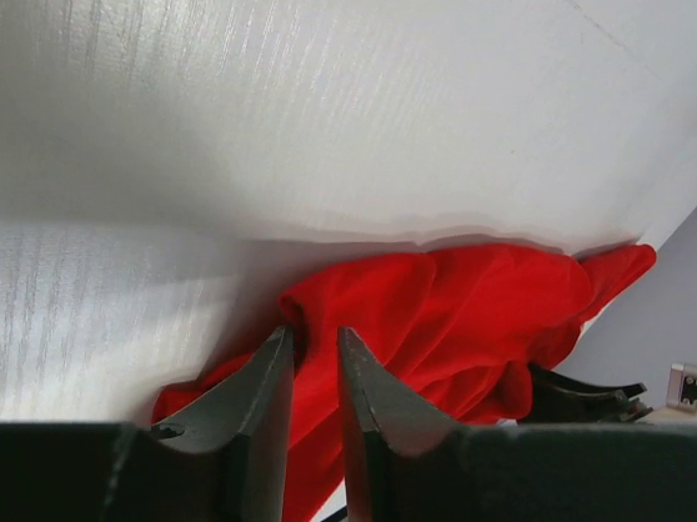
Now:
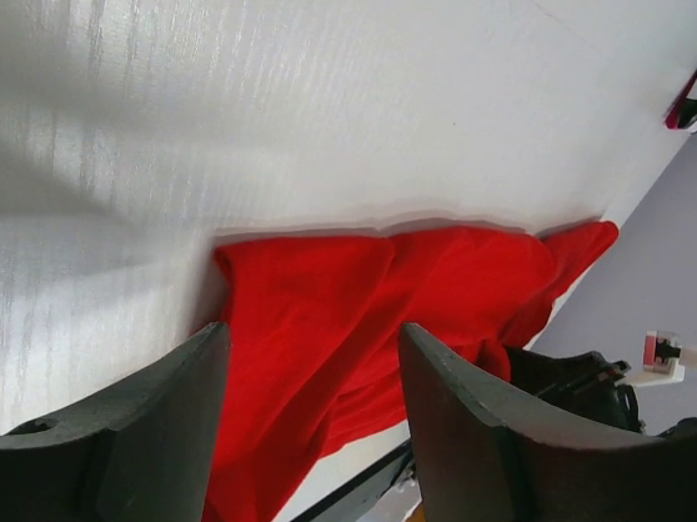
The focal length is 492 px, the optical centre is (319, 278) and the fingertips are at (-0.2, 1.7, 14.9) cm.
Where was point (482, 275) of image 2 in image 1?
[516, 294]
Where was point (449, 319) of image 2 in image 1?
[481, 339]
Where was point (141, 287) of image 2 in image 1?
[202, 298]
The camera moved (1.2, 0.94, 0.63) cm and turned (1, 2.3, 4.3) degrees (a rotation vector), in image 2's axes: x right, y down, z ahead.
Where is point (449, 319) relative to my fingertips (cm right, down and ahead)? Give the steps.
In image 1: (481, 339)
Lens distortion: small, but the parallax is too slight for a reliable depth
Depth by eye: about 38.5 cm
Right of the camera = (x - centre x) * depth / focal length = (449 - 319) * 38.5 / 492 = 10.2 cm
Down from the camera = (y - centre y) * depth / focal length = (319 - 278) * 38.5 / 492 = 3.2 cm
From the fingertips = (right, down, depth) - fingertips = (10.2, 3.2, 38.5) - (-0.2, 1.7, 14.9) = (10.4, 1.5, 23.6) cm
Would the fingertips close on that exact spot? no
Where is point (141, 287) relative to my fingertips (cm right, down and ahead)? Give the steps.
In image 1: (202, 298)
Lens distortion: small
Without the rotation = (202, 298) rotated by (-1, -2.3, -4.3) degrees = (183, 316)
Disparity in x = 183 - 141 = 42 px
Pixels from centre = 183 - 319 = -136 px
Depth = (focal length * move right - pixels from centre * move ahead) / disparity = (492 * 1.2 - (-136) * 0.63) / 42 = (590.4 - (-85.68)) / 42 = 676.08 / 42 = 16.1 cm
Right of the camera = (x - centre x) * depth / focal length = (141 - 319) * 16.1 / 492 = -5.8 cm
Down from the camera = (y - centre y) * depth / focal length = (287 - 278) * 16.1 / 492 = 0.3 cm
From the fingertips = (right, down, depth) - fingertips = (-5.8, 0.3, 16.1) - (-0.2, 1.7, 14.9) = (-5.6, -1.4, 1.2) cm
Would the fingertips close on that exact spot? no
